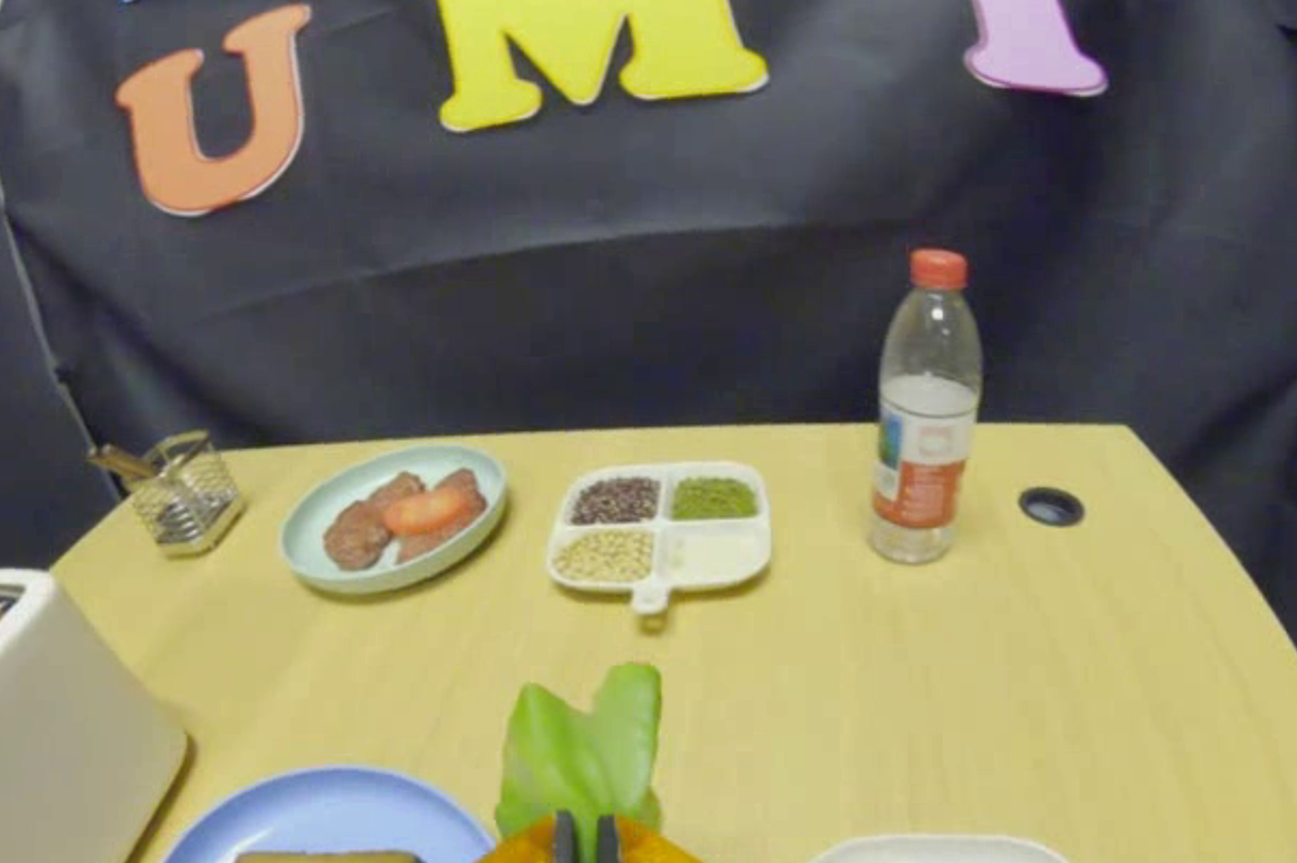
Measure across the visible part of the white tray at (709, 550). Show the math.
True size ≈ 16.1 cm
Edges: (550, 538), (771, 538)
Size in pixels = 771 − 550 = 221 px
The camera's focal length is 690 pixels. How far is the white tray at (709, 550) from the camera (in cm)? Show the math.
Distance = focal length × true size ÷ size in pixels = 690 × 16.1 ÷ 221 = 50.3 cm
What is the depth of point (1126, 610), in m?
0.364
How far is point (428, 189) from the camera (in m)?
0.675
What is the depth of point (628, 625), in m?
0.442
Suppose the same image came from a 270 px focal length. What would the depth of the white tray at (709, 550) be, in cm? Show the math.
Distance = focal length × true size ÷ size in pixels = 270 × 16.1 ÷ 221 = 19.7 cm
